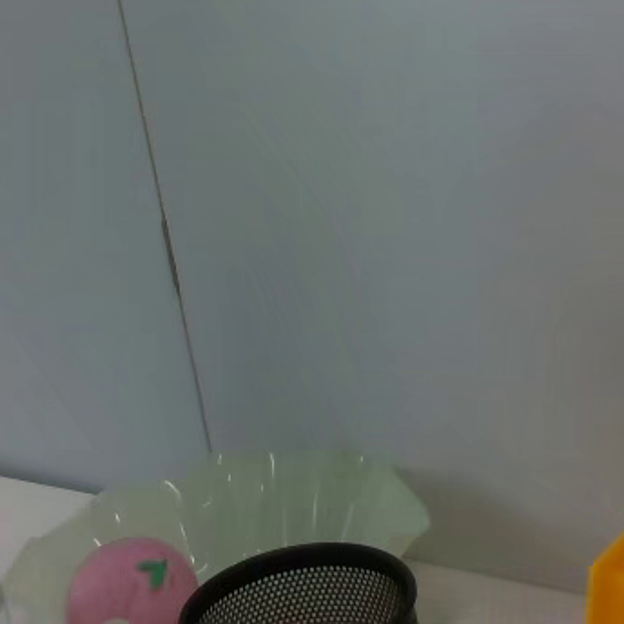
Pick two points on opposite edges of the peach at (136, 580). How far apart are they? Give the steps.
True size ≈ 6.3 cm
Edge pixels: (71, 580), (196, 580)
Size in pixels = 196 - 71 = 125 px
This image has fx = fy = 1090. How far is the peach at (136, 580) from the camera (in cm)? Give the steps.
Distance from the camera = focal length × true size / size in pixels = 1090 × 6.3 / 125 = 54.9 cm
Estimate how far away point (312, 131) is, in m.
0.598
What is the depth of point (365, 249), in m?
0.592
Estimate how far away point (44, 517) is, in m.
0.799
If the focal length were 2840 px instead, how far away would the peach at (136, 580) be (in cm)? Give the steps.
Distance from the camera = focal length × true size / size in pixels = 2840 × 6.3 / 125 = 143.1 cm
